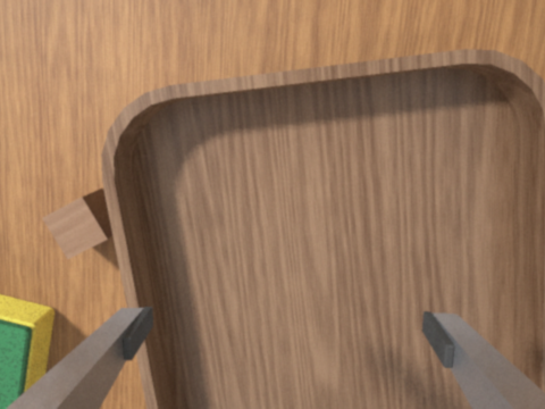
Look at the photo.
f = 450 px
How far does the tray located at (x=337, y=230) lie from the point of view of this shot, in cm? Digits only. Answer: 25.0
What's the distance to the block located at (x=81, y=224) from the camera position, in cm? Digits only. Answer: 23.3
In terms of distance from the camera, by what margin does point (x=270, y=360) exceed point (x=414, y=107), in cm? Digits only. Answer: 3.6
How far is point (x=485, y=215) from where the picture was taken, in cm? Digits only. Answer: 24.5
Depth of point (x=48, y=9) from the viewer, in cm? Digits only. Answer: 23.5
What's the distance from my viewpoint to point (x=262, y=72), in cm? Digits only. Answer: 23.7
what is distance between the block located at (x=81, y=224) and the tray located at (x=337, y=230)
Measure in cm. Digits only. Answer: 13.7
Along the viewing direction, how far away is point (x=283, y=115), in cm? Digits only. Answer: 23.8
